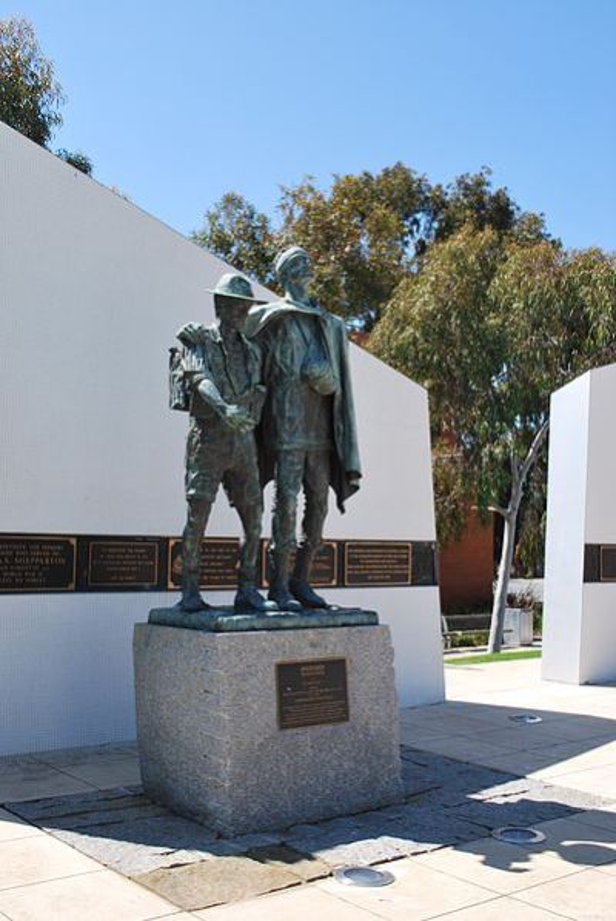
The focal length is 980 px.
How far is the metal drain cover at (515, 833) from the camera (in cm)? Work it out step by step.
Edge pixels: (492, 833), (545, 837)
Physical size ≈ 29.5 cm
Apparent size = sqrt((545 - 492)^2 + (837 - 833)^2) = 53 px
Depth = focal length * physical size / apparent size = 980 * 29.5 / 53 = 545.5 cm
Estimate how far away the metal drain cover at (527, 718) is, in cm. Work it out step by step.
Edge pixels: (508, 717), (542, 720)
Physical size ≈ 31.7 cm
Apparent size = sqrt((542 - 508)^2 + (720 - 717)^2) = 34 px
Depth = focal length * physical size / apparent size = 980 * 31.7 / 34 = 913.7 cm
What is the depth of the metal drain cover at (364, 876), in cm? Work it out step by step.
Edge pixels: (333, 876), (394, 878)
Physical size ≈ 29.2 cm
Apparent size = sqrt((394 - 333)^2 + (878 - 876)^2) = 61 px
Depth = focal length * physical size / apparent size = 980 * 29.2 / 61 = 469.1 cm
